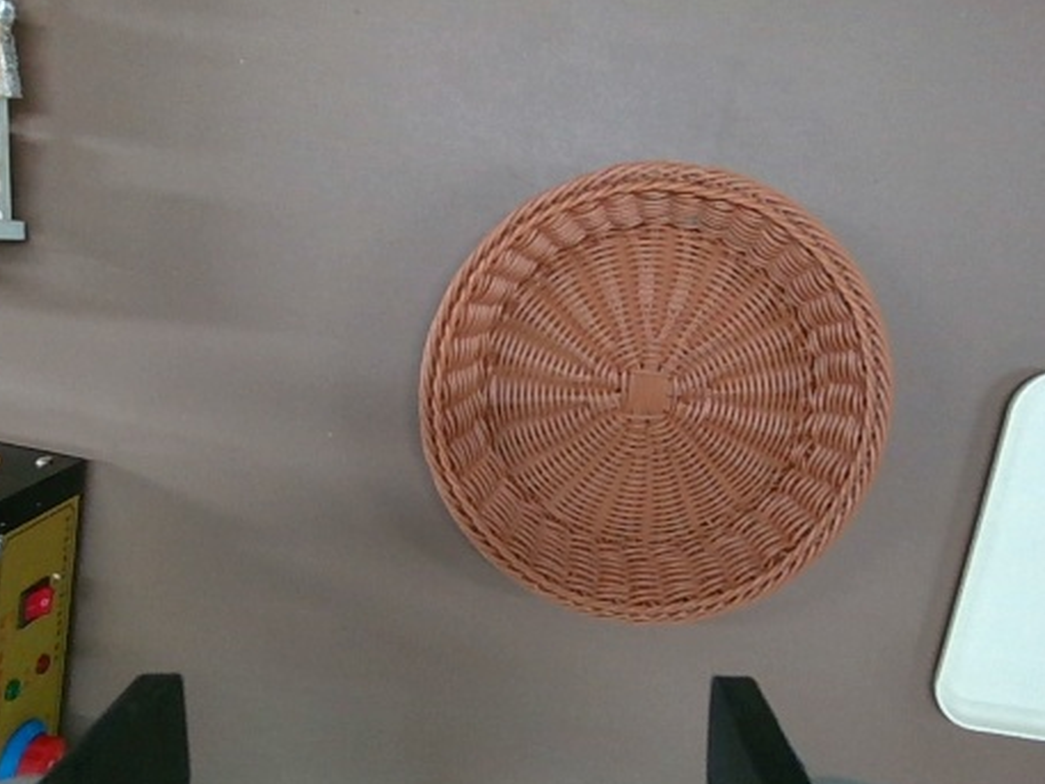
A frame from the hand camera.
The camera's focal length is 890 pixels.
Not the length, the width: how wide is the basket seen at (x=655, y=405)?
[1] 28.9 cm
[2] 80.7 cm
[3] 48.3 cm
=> [1] 28.9 cm
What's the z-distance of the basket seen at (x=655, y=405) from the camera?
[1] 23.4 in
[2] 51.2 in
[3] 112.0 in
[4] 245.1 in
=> [1] 23.4 in
